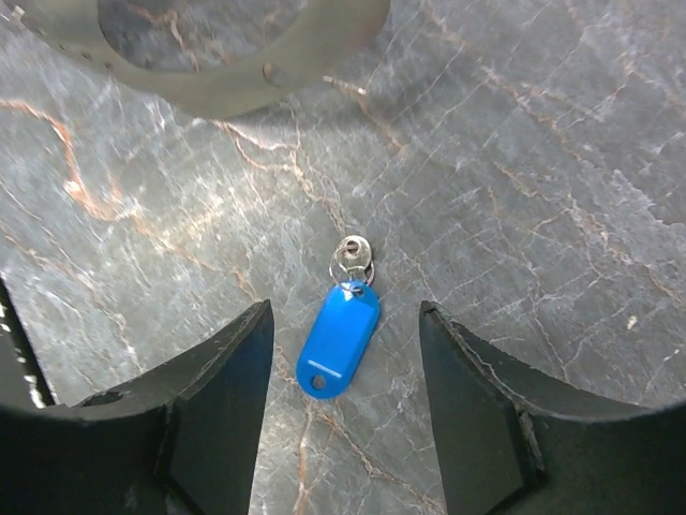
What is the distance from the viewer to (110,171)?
19.5 centimetres

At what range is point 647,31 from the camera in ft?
0.61

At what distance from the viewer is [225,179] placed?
0.19 metres

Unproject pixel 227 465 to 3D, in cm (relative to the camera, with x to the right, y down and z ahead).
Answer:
(-2.3, 4.2, 9.4)

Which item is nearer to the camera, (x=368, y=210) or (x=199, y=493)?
(x=199, y=493)

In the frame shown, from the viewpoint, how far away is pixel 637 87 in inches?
7.28

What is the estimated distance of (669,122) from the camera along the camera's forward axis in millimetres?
183

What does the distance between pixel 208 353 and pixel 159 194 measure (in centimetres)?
11.4

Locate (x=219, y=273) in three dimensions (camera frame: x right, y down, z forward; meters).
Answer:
(-0.051, 0.006, 0.190)

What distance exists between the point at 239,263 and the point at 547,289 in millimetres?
124

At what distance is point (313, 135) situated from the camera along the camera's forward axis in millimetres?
191

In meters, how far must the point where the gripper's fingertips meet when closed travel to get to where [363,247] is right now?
0.04

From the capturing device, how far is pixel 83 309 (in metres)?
0.19

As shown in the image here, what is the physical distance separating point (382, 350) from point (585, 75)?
0.456 ft

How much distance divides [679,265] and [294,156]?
0.16 meters

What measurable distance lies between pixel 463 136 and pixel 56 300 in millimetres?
181

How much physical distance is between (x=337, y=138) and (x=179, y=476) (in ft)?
0.49

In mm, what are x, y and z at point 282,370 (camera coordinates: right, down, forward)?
(-24, 45, 186)

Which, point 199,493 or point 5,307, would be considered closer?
point 199,493

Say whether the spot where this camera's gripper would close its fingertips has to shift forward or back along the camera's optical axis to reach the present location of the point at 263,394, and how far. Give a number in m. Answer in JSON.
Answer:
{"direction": "back", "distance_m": 0.020}

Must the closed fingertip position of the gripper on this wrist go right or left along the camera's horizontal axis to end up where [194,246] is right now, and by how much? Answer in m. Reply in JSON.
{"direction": "left", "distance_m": 0.062}

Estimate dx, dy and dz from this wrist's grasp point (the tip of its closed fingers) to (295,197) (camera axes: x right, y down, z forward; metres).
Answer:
(-0.020, -0.042, 0.041)

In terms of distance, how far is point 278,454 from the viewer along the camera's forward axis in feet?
0.60

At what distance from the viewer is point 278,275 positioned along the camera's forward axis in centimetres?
18.9

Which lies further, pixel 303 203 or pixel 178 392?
pixel 303 203
